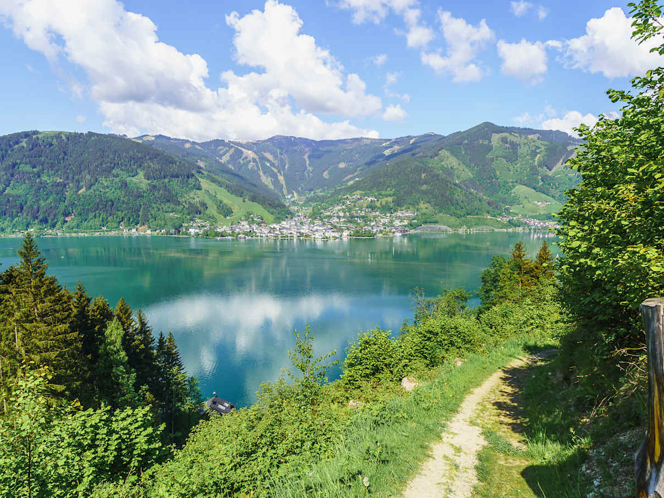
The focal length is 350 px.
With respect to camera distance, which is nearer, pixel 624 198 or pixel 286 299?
pixel 624 198

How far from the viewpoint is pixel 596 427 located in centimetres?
573

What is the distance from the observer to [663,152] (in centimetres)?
348

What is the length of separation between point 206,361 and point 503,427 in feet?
129

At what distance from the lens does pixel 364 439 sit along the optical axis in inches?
262

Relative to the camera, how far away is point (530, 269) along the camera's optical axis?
34637 mm

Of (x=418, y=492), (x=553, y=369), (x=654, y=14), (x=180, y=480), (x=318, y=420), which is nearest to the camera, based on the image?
(x=654, y=14)

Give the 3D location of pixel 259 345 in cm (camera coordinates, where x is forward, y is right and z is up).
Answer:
(4483, -887, -1209)

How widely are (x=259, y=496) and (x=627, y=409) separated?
624cm

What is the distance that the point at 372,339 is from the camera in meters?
15.4

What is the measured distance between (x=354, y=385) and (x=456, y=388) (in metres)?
5.63

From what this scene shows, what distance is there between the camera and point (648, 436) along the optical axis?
2.15m

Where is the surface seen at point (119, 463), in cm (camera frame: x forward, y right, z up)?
(1098, -632, -647)

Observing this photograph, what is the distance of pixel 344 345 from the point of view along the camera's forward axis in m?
41.9

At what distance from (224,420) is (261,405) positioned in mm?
4832

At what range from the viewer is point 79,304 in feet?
85.7

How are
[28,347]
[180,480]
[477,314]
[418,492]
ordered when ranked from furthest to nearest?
1. [477,314]
2. [28,347]
3. [180,480]
4. [418,492]

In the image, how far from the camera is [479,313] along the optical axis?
3359 centimetres

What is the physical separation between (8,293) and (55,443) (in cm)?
1895

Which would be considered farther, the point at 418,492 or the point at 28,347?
the point at 28,347

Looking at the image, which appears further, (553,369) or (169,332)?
(169,332)

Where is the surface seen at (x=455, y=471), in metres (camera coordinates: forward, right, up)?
(5.98, 2.17, -3.86)

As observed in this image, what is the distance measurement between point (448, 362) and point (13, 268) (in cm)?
2575
